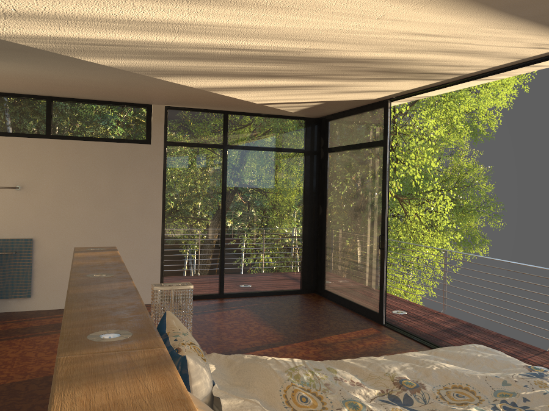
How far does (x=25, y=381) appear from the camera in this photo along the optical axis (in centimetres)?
418

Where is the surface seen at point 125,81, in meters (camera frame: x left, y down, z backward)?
(0.91, -0.76, -3.36)

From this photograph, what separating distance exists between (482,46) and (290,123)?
14.9 ft

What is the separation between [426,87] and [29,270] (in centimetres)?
482

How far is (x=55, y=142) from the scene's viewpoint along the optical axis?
6439 millimetres

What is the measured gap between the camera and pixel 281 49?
2544mm

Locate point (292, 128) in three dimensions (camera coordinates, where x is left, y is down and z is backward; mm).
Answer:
(-258, -1077, -7488)

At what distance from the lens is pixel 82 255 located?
389 cm

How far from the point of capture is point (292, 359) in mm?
2592

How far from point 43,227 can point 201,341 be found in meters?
2.53

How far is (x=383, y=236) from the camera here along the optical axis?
5908mm

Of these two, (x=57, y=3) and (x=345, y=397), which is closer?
(x=57, y=3)

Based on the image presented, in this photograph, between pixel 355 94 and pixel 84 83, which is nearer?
pixel 84 83

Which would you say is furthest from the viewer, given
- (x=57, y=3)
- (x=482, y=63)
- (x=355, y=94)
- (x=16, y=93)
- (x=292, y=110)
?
(x=16, y=93)

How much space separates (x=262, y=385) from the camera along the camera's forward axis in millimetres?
2235

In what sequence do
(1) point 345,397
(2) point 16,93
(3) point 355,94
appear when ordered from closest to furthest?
(1) point 345,397 < (3) point 355,94 < (2) point 16,93

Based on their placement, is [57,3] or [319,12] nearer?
[57,3]

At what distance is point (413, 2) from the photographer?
1.93 meters

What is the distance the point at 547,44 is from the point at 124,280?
9.41ft

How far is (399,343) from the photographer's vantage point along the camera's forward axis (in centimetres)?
523

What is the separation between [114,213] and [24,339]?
188 centimetres

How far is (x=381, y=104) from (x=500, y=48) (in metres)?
2.80

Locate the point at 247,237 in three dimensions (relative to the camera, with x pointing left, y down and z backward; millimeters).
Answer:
(365, 429, -7337)
